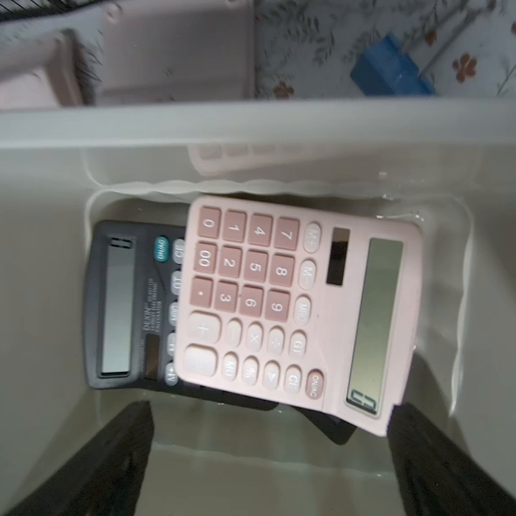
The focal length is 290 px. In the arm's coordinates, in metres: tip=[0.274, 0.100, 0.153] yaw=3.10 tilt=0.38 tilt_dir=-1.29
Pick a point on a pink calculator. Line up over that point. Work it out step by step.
Pink calculator: pixel (304, 284)
Going straight down, the gripper lands at: (291, 326)
Offset right in the picture ≈ 0.007 m
Offset up in the picture ≈ 0.025 m
Picture right, in the arm's axes = (cos(yaw), sin(yaw)) = (cos(3.10), sin(3.10)) = (-0.999, 0.042)
Picture up, in the arm's axes = (-sin(yaw), cos(yaw)) = (-0.042, -0.999)
Move = offset right × picture right + offset up × picture up = 0.007 × (-0.999, 0.042) + 0.025 × (-0.042, -0.999) = (-0.008, -0.025) m
Target = tip + move = (0.274, 0.100) + (-0.008, -0.025) = (0.266, 0.075) m
Length of the move = √((-0.008)² + (-0.025)²) = 0.026 m
Lined up before the move (within 0.02 m)? 0.026 ≥ 0.02, so no
